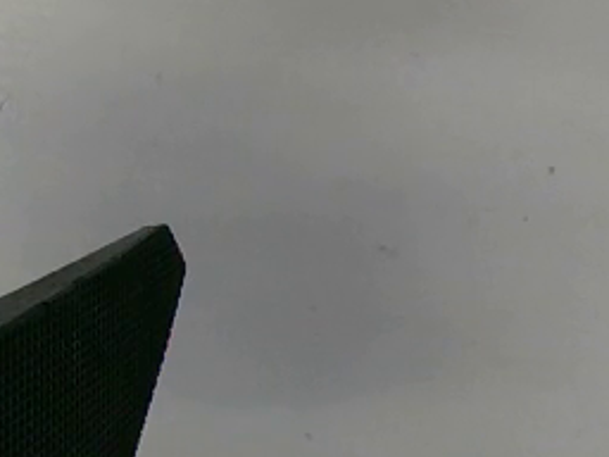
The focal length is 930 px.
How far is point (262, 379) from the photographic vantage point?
1.193ft

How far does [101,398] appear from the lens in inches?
5.06

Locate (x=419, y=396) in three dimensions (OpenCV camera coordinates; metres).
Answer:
(0.047, 0.067, 0.382)

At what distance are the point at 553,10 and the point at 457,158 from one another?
7.1 cm

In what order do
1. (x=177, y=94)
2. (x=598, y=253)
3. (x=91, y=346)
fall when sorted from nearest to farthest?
1. (x=91, y=346)
2. (x=177, y=94)
3. (x=598, y=253)

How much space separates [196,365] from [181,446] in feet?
0.10

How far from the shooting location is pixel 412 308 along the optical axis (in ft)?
1.22

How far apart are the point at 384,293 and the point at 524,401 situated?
3.29 inches

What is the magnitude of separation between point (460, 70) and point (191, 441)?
0.17m

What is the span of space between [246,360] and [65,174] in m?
0.09

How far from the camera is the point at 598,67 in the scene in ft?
1.21

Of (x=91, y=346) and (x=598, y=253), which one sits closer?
(x=91, y=346)

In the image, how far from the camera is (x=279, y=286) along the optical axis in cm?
35.7

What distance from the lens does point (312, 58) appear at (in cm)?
34.0

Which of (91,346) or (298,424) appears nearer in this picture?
(91,346)

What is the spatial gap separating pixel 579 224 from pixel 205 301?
0.510ft

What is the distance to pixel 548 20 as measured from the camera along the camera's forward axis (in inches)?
14.13

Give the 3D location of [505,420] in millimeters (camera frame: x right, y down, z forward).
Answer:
(85, 81, 395)

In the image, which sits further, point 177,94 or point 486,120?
point 486,120

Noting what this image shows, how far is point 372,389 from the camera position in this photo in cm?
37.6

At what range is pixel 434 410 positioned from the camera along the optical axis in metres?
0.39

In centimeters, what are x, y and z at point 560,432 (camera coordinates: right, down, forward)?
(11.2, 8.9, 40.4)

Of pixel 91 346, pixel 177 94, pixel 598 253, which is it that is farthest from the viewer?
pixel 598 253
